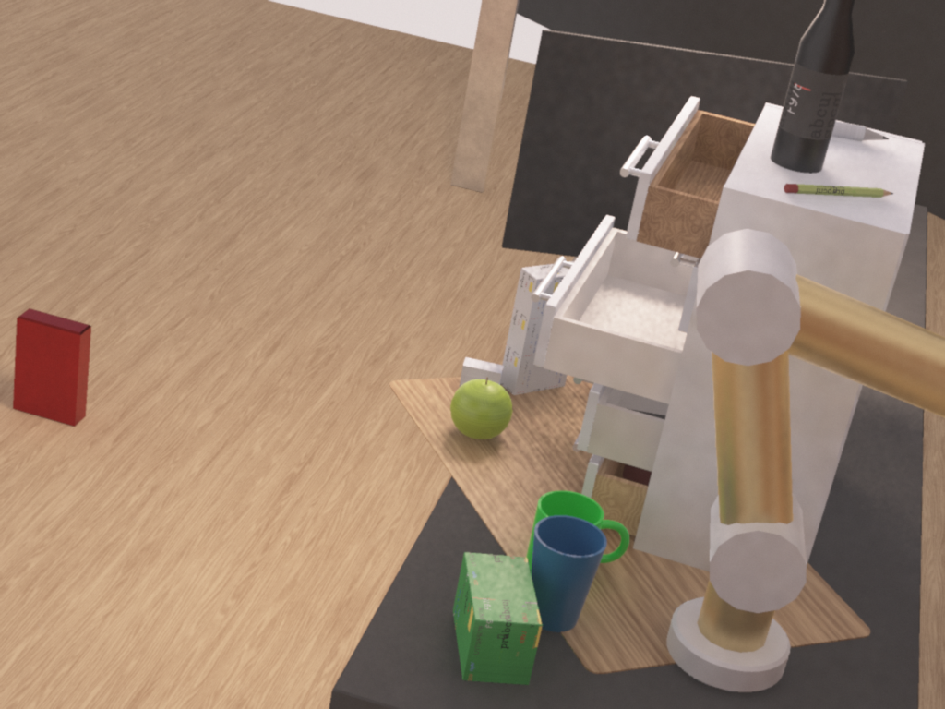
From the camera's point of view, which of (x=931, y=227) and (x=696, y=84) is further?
(x=931, y=227)

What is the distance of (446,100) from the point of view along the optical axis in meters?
5.889

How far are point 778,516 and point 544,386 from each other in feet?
2.124

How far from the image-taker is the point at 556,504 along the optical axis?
1888mm

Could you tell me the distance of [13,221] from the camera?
4.384m

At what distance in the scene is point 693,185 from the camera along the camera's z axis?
1.996m

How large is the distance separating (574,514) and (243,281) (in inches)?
99.54

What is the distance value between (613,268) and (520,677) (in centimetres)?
67.2

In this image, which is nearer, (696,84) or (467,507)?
(467,507)

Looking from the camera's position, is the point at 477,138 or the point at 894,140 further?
the point at 477,138

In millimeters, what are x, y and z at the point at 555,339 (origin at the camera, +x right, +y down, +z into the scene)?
(95, -18, 1888)

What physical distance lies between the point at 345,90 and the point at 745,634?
14.183 ft

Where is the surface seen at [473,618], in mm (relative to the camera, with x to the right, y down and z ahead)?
(1, 267, 1651)

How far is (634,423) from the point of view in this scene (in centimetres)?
190.1

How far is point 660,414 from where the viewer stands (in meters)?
2.024

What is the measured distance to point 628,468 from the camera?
2.053 metres

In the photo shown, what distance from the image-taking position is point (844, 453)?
225.7cm
